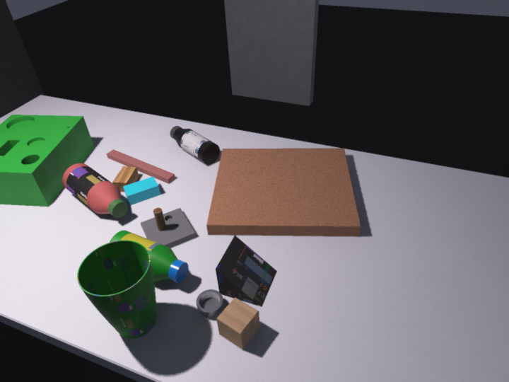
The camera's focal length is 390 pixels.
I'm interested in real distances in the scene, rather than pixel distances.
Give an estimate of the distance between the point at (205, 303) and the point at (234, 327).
8.1 centimeters.

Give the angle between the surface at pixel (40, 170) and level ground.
90 deg.

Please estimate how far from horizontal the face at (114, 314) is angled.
83 deg.

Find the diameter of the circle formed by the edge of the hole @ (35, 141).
3.2 centimeters.

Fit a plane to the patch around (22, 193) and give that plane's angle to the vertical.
0 deg.

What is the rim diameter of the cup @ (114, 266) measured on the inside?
8.1 centimeters.

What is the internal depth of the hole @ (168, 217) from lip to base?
0.7 centimeters.

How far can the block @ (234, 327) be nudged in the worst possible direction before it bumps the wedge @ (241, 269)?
2.1 centimeters.

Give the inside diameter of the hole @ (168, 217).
1.4 centimeters.

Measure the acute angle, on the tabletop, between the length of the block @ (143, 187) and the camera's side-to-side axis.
29 deg.

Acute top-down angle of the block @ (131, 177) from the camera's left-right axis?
82 deg.

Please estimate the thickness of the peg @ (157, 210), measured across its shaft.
1.4 centimeters.

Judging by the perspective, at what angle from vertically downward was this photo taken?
50 deg.

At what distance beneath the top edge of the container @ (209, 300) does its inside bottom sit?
1.1 centimeters.

